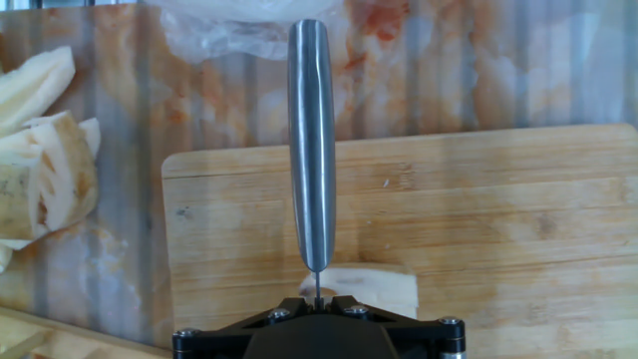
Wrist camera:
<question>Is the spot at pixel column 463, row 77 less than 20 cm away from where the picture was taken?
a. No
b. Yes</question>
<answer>a. No</answer>
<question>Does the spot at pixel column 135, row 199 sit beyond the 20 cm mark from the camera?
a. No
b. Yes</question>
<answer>b. Yes</answer>
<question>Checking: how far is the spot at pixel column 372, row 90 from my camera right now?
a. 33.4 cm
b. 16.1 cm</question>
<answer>a. 33.4 cm</answer>
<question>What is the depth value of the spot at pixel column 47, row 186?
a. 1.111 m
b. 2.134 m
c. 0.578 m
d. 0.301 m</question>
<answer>d. 0.301 m</answer>
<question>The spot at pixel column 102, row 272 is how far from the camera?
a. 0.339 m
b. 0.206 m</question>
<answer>a. 0.339 m</answer>
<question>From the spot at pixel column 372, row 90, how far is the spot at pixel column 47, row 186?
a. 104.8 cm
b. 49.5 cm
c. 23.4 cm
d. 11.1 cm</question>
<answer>c. 23.4 cm</answer>
